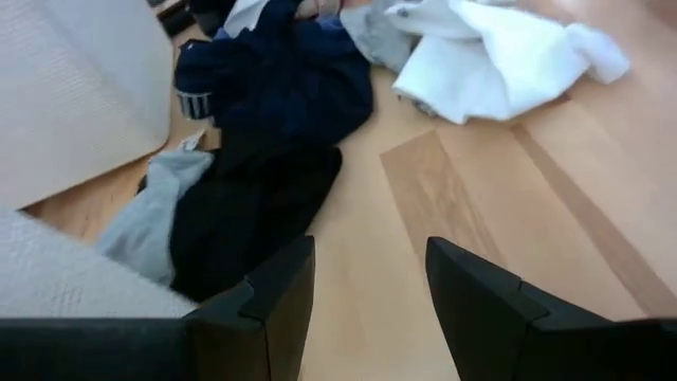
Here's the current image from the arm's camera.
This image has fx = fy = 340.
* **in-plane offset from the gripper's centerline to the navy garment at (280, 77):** Left by 6.3 centimeters; up by 4.8 centimeters.
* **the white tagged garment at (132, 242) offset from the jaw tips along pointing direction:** 11.8 centimeters.
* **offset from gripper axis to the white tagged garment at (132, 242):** Left by 15.9 centimeters; down by 6.0 centimeters.
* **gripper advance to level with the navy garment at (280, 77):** 21.3 centimeters.
